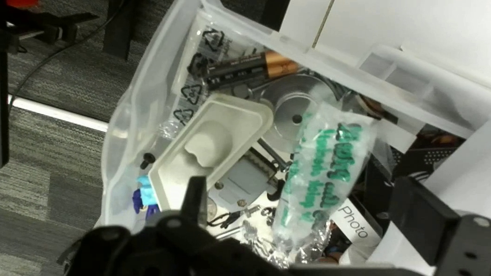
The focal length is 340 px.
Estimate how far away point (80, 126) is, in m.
1.202
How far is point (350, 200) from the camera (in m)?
0.195
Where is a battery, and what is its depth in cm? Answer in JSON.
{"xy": [263, 65], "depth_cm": 17.2}
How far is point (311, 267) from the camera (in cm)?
9.6
